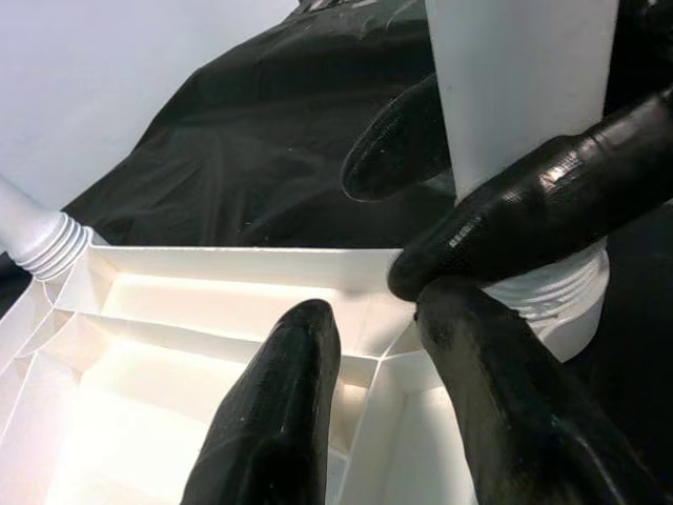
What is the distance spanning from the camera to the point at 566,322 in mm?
141

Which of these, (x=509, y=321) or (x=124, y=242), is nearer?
(x=509, y=321)

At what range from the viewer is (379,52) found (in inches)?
14.50

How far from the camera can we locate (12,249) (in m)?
0.28

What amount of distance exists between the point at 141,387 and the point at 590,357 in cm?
21.9

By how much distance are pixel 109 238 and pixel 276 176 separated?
0.562ft

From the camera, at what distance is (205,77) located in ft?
1.63

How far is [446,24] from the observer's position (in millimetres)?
88

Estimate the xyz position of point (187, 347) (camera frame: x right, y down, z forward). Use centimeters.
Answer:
(-8.2, 5.1, 22.8)

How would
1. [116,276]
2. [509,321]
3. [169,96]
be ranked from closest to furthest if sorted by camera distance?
1. [509,321]
2. [116,276]
3. [169,96]

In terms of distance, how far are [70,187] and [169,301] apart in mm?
345

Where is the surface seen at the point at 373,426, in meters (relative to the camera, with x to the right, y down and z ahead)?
(0.011, 0.057, 0.140)

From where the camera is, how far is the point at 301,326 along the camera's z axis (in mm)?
81

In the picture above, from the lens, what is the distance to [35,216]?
0.29m

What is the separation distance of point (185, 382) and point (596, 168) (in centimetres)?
20.5

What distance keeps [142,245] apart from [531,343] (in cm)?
34.0

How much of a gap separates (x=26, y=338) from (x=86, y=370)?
5.2 centimetres

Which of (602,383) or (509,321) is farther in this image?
(602,383)

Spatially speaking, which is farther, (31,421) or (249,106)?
(249,106)

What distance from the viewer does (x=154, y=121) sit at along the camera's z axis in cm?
53.3

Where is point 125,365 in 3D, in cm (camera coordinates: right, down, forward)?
(-12.6, 6.6, 24.8)

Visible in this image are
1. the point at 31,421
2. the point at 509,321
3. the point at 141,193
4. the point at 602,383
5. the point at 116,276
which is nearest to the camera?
the point at 509,321

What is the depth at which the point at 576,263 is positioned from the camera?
4.70 inches
